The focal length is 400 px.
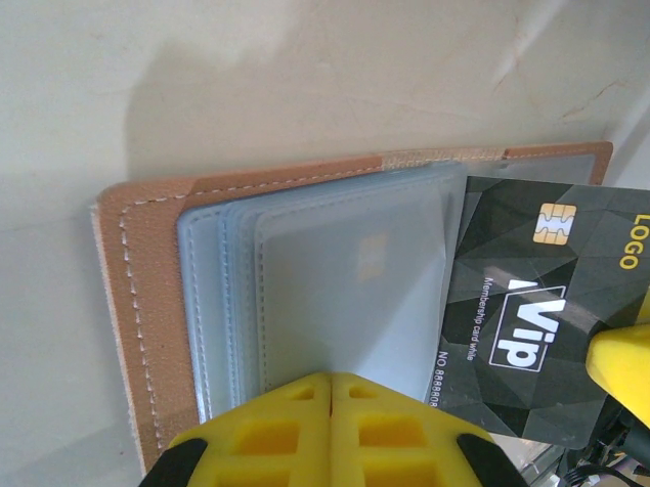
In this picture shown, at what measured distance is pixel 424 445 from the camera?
2.48 inches

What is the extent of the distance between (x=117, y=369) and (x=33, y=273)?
0.94 inches

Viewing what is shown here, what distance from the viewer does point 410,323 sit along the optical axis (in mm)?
105

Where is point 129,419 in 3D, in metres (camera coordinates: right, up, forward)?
(-0.039, -0.035, 0.079)

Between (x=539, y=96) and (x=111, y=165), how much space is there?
0.119 metres

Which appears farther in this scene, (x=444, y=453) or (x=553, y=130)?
(x=553, y=130)

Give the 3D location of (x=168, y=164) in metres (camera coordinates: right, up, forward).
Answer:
(-0.026, 0.013, 0.067)

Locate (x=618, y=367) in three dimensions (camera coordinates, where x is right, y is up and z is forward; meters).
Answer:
(0.078, -0.033, 0.106)

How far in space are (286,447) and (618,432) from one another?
37.8 centimetres

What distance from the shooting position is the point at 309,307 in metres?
0.080

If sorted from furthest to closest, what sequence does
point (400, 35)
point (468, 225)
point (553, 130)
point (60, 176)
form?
1. point (553, 130)
2. point (468, 225)
3. point (400, 35)
4. point (60, 176)

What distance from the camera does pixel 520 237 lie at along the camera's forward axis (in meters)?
0.105

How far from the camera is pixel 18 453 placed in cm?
6.9

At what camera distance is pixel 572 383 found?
0.118 meters

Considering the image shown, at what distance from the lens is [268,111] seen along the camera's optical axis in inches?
2.88

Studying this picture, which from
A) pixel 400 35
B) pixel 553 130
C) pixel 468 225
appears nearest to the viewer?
pixel 400 35

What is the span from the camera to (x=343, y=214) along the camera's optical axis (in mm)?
77

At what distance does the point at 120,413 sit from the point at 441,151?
93mm

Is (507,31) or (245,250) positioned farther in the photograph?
(507,31)

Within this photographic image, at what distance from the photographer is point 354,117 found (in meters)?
0.085

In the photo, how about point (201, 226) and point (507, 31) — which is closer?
point (201, 226)

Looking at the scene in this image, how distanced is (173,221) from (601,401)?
0.425ft
